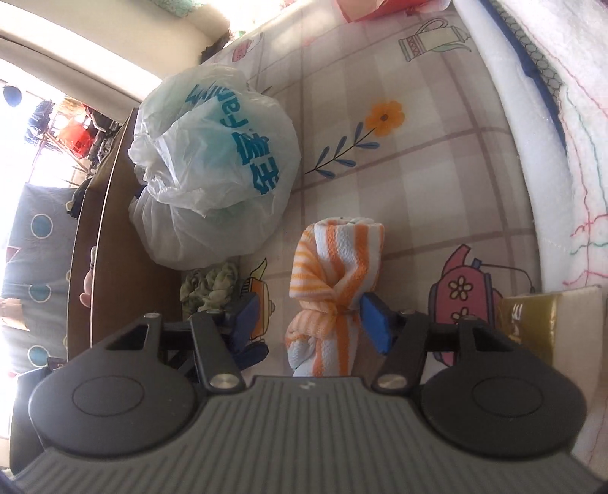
does the camera sit more than 200mm from the spot at (262, 31)
True or false?
true

What is the distance between the camera and the spot at (426, 223)? Tell me briefly.
Approximately 178mm.

what is distance of the spot at (129, 111) to the camera
Tell me briefly.
Its depth is about 1418mm.

